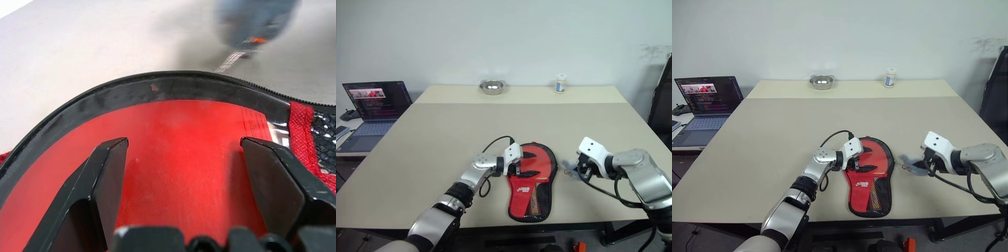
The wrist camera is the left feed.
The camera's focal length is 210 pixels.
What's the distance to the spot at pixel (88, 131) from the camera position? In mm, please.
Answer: 143
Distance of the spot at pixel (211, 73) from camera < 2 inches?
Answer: no
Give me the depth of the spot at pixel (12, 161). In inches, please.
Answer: 5.2
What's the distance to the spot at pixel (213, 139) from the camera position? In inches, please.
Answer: 4.6
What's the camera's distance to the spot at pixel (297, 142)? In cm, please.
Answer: 10.9
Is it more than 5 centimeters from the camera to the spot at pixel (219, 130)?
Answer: yes
